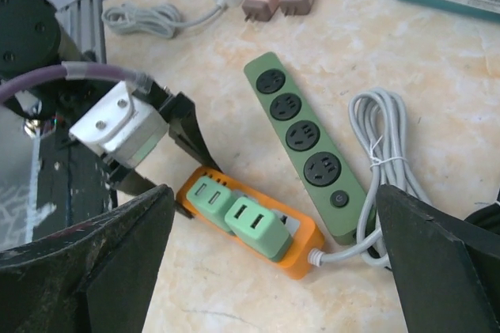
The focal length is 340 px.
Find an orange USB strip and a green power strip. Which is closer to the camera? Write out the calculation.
Orange USB strip: at (294, 265), depth ≈ 27.3 cm
Green power strip: at (334, 188), depth ≈ 31.6 cm
Compare the depths: 27.3 < 31.6
Closer to the camera: orange USB strip
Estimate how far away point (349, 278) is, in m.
0.301
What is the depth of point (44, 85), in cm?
27.1
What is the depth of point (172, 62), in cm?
52.7
